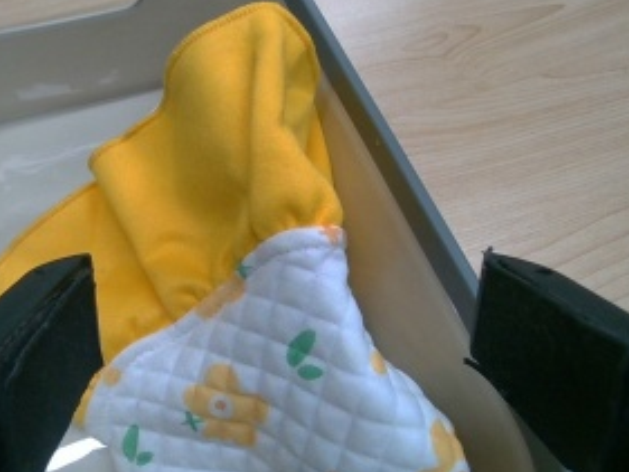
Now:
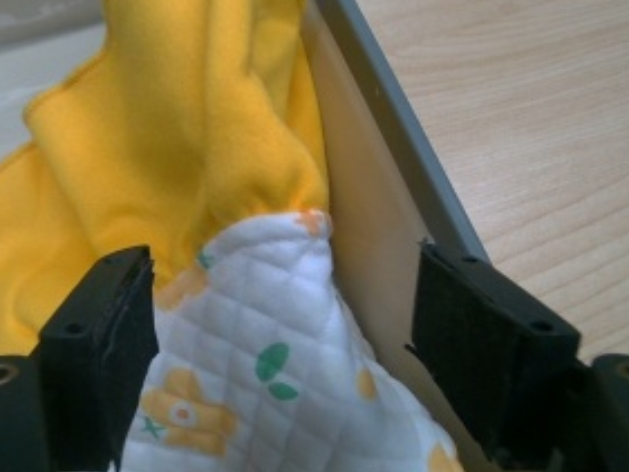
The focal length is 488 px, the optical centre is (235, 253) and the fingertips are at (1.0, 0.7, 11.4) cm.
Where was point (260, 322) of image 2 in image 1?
[291, 315]
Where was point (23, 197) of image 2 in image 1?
[81, 229]
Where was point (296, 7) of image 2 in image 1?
[312, 80]
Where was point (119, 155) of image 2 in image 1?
[168, 192]
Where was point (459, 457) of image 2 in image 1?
[457, 434]
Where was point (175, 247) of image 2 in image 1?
[215, 265]
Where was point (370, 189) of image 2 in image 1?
[374, 220]
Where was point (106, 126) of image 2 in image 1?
[157, 169]
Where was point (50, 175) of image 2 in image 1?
[106, 209]
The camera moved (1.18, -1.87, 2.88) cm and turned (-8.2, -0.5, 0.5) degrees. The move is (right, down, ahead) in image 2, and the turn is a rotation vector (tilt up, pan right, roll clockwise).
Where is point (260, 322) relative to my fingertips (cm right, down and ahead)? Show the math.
Same point in image 1: (291, 315)
Lens distortion: small
Corrected for the turn = (291, 315) rotated by (8.2, 0.5, -0.5) degrees = (295, 244)
Disparity in y = 244 − 322 = -78 px
Pixels from centre = 244 − 253 = -9 px
Depth = (focal length × move down − pixels from centre × move ahead) / disparity = (488 × (-1.87) − (-9) × 2.88) / (-78) = (-912.56 − (-25.92)) / (-78) = -886.64 / (-78) = 11.4 cm
Right of the camera = (x − centre x) × depth / focal length = (260 − 235) × 11.4 / 488 = 0.6 cm
Down from the camera = (y − centre y) × depth / focal length = (322 − 253) × 11.4 / 488 = 1.6 cm
Offset = (right, down, depth) − fingertips = (0.6, 1.6, 11.4) − (1.0, 0.7, 11.4) = (-0.4, 0.9, 0.0) cm
Between the fingers? yes
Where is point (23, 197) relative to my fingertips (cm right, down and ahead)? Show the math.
Same point in image 1: (81, 229)
Lens distortion: small
Corrected for the turn = (81, 229) rotated by (8.2, 0.5, -0.5) degrees = (83, 160)
Disparity in x = 83 − 23 = 60 px
Pixels from centre = 83 − 235 = -152 px
Depth = (focal length × move right − pixels from centre × move ahead) / disparity = (488 × 1.18 − (-152) × 2.88) / 60 = (575.84 − (-437.76)) / 60 = 1013.6 / 60 = 16.9 cm
Right of the camera = (x − centre x) × depth / focal length = (23 − 235) × 16.9 / 488 = -7.3 cm
Down from the camera = (y − centre y) × depth / focal length = (197 − 253) × 16.9 / 488 = -1.9 cm
Offset = (right, down, depth) − fingertips = (-7.3, -1.9, 16.9) − (1.0, 0.7, 11.4) = (-8.3, -2.6, 5.5) cm
Between the fingers? no
